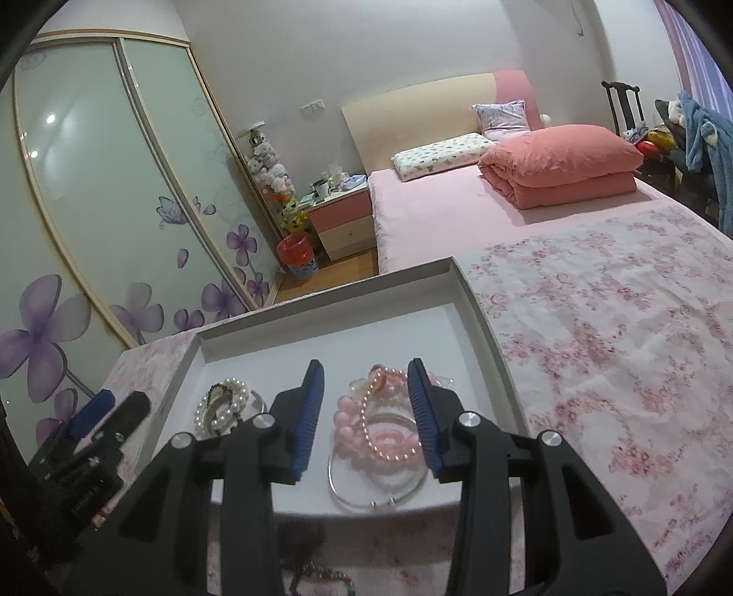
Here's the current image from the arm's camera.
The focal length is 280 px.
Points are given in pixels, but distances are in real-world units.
The segment joining the spot at pixel (602, 229) and the spot at pixel (162, 444) has a length of 57 cm.
Measured from the camera, the closer of the spot at pixel (519, 101) and the spot at pixel (516, 351) is the spot at pixel (516, 351).
Along the optical axis, the spot at pixel (602, 229) is offset behind the spot at pixel (162, 444) by 4 cm.
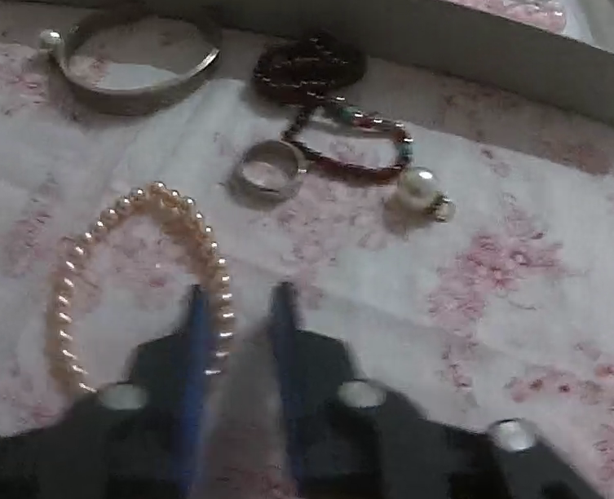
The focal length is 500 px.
The segment joining the spot at pixel (203, 24) and the big white pearl earring near (419, 189) has a length of 12 cm.
Measured from the camera, the closer of the big white pearl earring near (419, 189) and the spot at pixel (189, 439) is the spot at pixel (189, 439).
Along the optical axis, the spot at pixel (203, 24) is offset behind the spot at pixel (335, 405) by 11 cm.
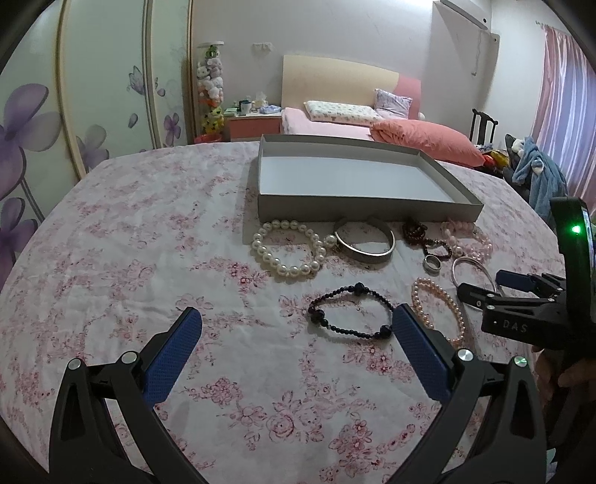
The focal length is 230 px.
The segment joining the grey tray near (367, 209) and the spot at pixel (330, 79) has a length of 217 cm.
Measured from the camera, the closer of the grey tray near (367, 209) and the spot at pixel (440, 328) is the spot at pixel (440, 328).
Along the optical axis, the spot at pixel (291, 139) is offset behind the spot at pixel (380, 230) by 13 cm.
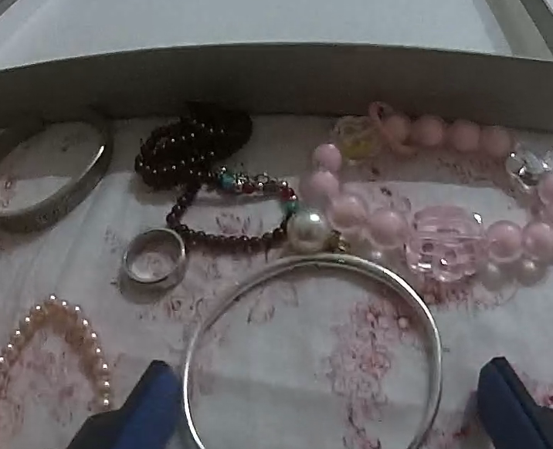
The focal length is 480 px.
The segment joining the spot at pixel (123, 176) and the tray near (248, 96) has a length of 6 cm.
Measured from the camera, the closer of the tray near (248, 96) and the spot at pixel (90, 390) is the spot at pixel (90, 390).
Along the optical axis, the spot at pixel (123, 176) is offset behind the spot at pixel (117, 369) by 5 cm.
